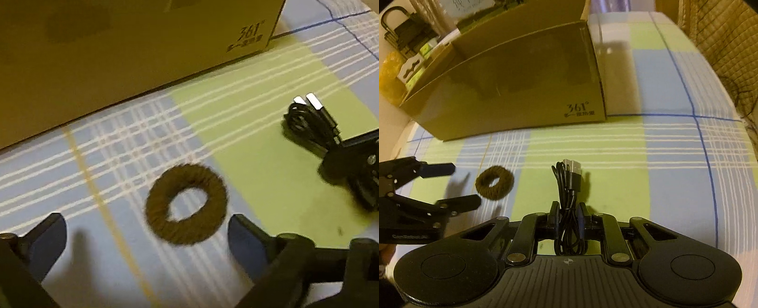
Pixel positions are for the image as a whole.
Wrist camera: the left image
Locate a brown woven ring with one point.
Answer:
(186, 205)

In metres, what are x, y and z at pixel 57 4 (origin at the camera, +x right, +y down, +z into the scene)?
(-0.057, -0.066, 0.133)

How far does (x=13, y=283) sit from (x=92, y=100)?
152mm

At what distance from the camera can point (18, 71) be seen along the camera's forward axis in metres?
0.151

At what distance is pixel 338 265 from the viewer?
89 mm

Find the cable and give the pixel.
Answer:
[312, 120]

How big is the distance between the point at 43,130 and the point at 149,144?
0.068 m

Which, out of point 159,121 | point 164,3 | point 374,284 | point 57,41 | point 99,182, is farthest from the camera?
point 159,121

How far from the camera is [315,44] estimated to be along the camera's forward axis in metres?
0.299

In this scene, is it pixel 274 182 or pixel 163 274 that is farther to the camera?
pixel 274 182

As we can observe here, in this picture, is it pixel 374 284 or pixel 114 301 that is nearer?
pixel 374 284

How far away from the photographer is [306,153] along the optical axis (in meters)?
0.230

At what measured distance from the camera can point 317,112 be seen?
0.213 metres

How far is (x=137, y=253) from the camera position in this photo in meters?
0.178

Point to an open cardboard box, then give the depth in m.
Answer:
(47,38), 0.146 m

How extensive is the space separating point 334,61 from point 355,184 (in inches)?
5.28

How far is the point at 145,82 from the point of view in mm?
222

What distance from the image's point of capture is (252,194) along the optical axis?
0.207 m

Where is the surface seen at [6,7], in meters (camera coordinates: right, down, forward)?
(-0.075, -0.061, 0.118)

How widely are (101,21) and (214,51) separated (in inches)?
3.97
